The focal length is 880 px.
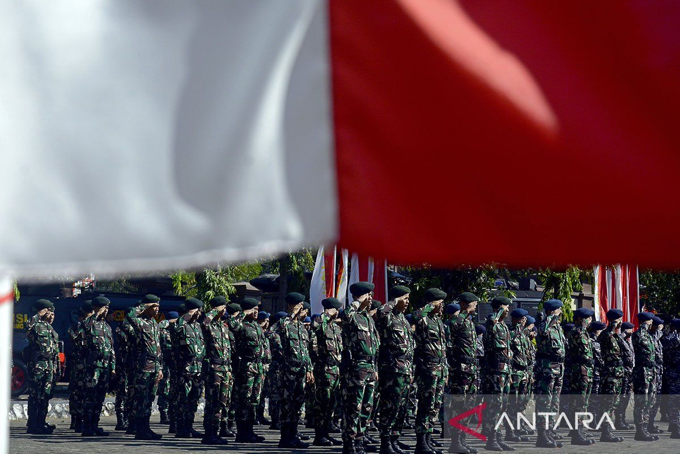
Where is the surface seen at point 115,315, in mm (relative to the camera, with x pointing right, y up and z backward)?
(-4772, -1871, -18594)

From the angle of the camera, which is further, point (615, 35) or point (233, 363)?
point (233, 363)

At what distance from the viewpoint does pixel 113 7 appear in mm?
1475

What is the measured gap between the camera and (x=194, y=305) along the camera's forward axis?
12492mm

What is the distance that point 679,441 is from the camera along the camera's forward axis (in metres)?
13.8

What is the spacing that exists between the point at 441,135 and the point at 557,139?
0.19 m

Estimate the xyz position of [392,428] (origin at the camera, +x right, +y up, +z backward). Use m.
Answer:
(0.61, -2.33, -10.15)

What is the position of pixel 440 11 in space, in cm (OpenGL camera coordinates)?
(17, 36, -145)

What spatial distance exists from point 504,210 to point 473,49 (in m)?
0.27

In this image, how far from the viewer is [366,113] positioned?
1.50 meters

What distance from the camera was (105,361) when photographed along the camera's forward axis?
42.1 feet

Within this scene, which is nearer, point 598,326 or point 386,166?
point 386,166

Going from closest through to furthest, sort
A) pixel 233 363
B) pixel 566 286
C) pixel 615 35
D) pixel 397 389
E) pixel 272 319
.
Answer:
1. pixel 615 35
2. pixel 397 389
3. pixel 233 363
4. pixel 272 319
5. pixel 566 286

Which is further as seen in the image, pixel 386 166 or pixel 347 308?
pixel 347 308

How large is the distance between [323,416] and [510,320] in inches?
495

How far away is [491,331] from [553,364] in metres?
1.14

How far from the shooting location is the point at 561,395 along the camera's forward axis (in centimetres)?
1315

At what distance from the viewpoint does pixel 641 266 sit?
4.76ft

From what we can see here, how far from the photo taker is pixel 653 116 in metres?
1.44

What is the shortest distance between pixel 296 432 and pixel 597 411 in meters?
4.83

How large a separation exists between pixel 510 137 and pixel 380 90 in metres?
0.23

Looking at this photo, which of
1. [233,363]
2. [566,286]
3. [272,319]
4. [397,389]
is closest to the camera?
[397,389]

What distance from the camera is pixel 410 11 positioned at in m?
1.45
